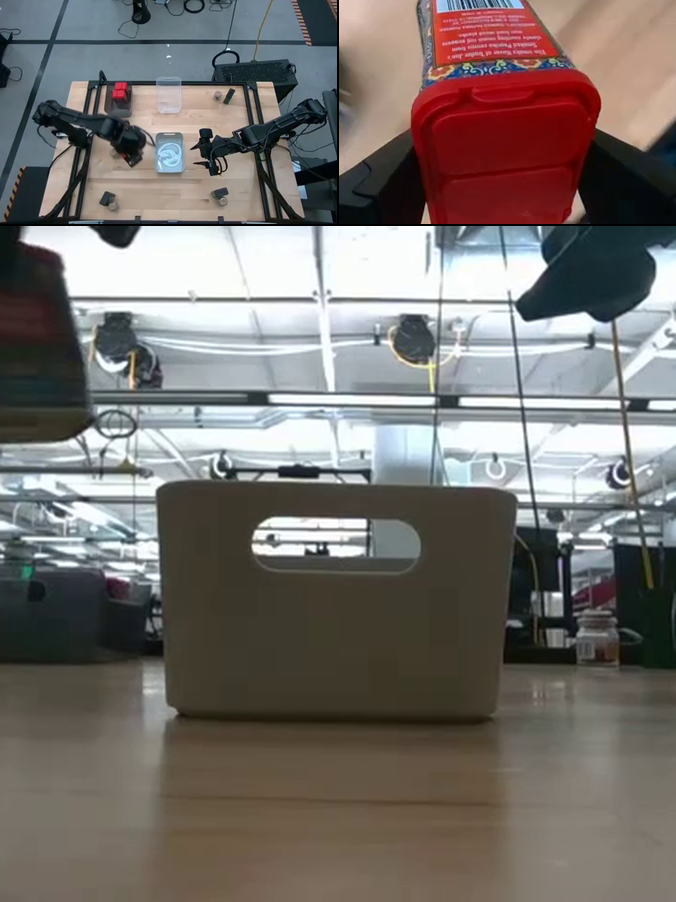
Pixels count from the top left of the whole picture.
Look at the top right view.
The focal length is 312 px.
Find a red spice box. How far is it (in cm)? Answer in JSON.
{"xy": [500, 102], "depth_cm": 7.0}
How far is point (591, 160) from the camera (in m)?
0.084
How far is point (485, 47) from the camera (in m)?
0.085
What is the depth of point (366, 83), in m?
0.274
